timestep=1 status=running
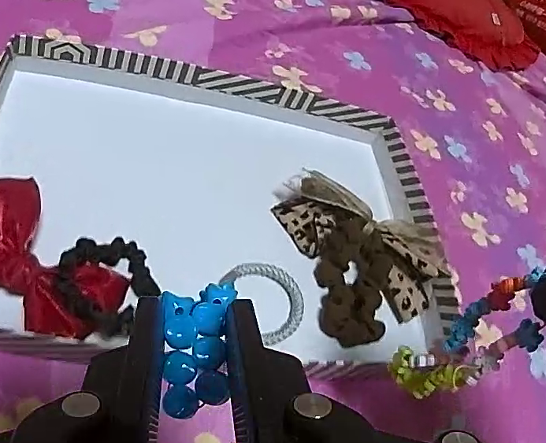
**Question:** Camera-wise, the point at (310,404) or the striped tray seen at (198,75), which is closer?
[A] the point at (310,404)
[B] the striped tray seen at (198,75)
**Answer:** A

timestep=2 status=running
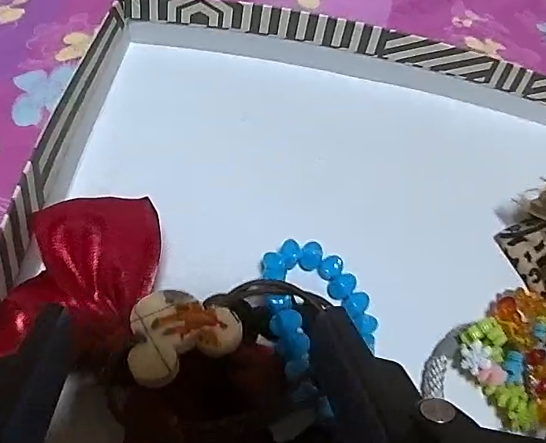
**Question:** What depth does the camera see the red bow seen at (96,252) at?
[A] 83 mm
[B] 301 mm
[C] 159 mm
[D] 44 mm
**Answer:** C

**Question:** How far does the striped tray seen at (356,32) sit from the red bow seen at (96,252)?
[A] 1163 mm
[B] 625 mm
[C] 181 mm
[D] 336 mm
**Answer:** C

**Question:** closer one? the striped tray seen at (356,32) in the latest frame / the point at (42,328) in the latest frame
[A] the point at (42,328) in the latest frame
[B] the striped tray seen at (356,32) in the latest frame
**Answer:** A

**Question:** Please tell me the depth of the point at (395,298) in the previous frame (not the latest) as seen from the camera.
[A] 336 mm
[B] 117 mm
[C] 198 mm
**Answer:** A

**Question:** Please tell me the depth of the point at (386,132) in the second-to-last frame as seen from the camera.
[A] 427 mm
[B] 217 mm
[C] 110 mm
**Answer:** A

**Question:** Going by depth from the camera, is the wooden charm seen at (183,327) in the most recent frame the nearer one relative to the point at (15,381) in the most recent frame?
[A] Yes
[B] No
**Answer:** B

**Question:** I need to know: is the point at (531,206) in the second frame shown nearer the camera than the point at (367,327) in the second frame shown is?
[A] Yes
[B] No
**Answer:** B

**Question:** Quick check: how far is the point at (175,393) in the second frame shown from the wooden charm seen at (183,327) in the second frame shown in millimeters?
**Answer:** 21 mm

